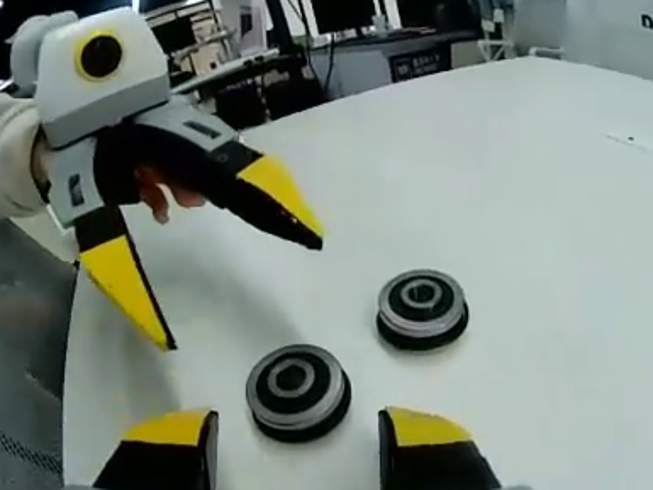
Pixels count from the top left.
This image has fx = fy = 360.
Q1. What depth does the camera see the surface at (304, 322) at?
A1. 19.1 cm

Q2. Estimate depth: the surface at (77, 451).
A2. 13.0 cm

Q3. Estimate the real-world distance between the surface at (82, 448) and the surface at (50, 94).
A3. 18.2 cm

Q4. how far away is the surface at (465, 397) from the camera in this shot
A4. 13.4 cm

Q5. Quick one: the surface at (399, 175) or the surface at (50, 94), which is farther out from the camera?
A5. the surface at (399, 175)

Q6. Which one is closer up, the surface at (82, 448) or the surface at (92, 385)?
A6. the surface at (82, 448)

